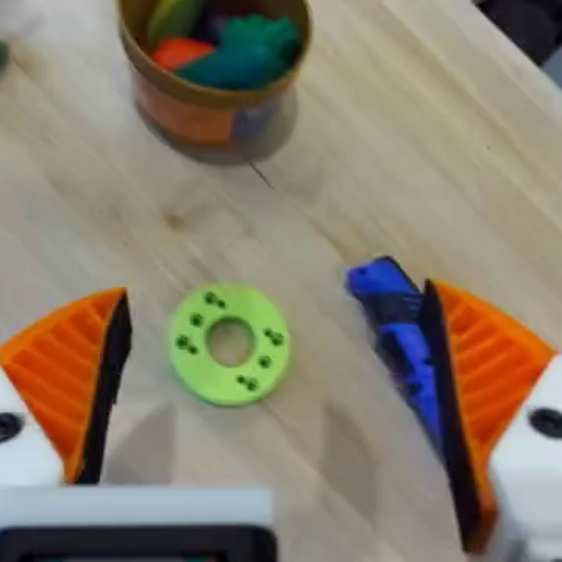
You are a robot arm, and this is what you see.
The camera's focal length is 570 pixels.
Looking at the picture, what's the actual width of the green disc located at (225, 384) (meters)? Approx. 0.089 m.
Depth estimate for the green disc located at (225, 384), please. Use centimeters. Approx. 40.5 cm.
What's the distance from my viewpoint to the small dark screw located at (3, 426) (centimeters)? Approx. 12.0 cm.
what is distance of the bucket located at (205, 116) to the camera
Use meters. Approx. 0.407 m.
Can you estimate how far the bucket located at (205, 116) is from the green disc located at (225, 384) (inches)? Approx. 7.5 in.
